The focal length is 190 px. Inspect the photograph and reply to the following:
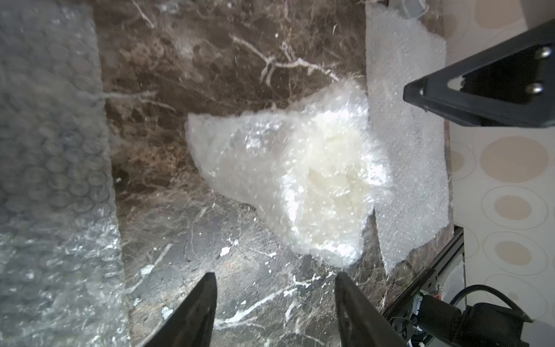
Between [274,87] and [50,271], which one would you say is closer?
[50,271]

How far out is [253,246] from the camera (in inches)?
8.05

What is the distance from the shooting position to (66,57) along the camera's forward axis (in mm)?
127

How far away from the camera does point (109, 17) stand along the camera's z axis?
0.461ft

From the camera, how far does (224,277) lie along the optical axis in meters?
0.189

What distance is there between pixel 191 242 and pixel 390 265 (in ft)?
1.133

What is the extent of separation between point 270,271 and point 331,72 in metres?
0.247

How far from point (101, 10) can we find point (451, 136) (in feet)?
2.438

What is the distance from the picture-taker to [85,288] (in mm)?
134

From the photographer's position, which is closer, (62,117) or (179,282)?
(62,117)

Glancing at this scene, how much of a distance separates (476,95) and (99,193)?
0.302 meters

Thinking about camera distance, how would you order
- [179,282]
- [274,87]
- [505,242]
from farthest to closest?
[505,242], [274,87], [179,282]

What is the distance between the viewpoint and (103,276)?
0.139m

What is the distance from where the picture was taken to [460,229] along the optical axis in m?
0.557

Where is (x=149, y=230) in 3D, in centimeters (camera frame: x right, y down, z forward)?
(-10.0, 4.2, 15.5)

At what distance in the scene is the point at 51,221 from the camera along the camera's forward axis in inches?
4.92

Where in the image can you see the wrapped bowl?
(315, 180)

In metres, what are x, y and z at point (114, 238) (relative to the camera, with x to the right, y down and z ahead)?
(-0.118, 0.045, 0.143)
